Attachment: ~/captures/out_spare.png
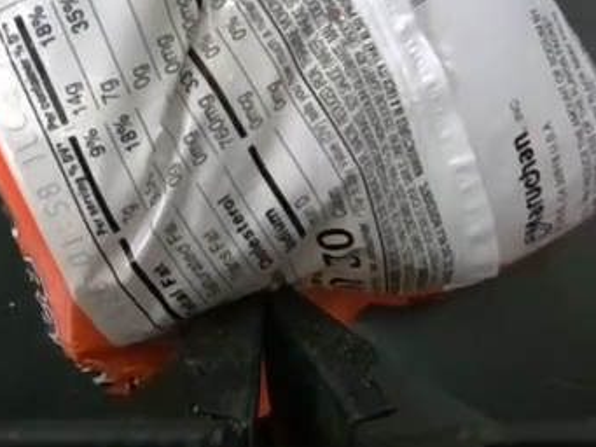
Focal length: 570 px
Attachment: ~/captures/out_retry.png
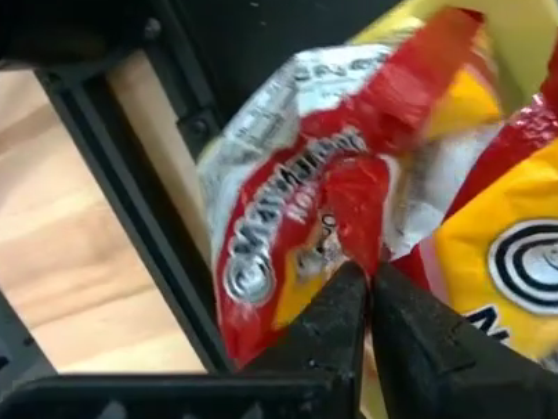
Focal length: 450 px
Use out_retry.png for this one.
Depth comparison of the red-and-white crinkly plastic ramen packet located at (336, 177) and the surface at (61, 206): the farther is the surface at (61, 206).
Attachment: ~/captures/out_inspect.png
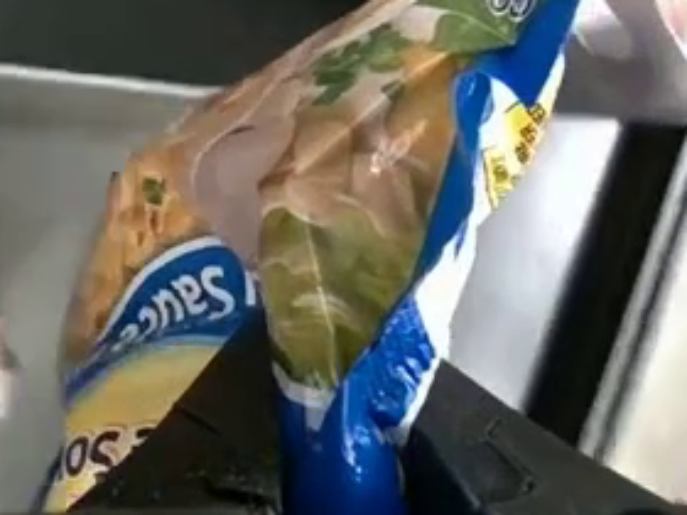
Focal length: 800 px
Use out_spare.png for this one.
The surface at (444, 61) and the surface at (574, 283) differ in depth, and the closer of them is the surface at (444, 61).
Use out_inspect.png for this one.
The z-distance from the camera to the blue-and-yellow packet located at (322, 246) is 0.082 meters.
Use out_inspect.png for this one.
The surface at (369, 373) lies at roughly 0.075 meters from the camera.
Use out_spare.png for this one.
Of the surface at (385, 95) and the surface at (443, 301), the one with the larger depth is the surface at (443, 301).
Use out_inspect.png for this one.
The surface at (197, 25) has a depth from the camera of 0.220 meters.
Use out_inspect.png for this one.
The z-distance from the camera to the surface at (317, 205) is 0.084 meters.
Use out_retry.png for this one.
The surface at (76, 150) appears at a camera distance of 0.235 meters.
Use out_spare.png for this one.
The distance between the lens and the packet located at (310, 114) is 0.085 meters.
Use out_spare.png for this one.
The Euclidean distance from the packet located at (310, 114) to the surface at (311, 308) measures 0.031 meters.
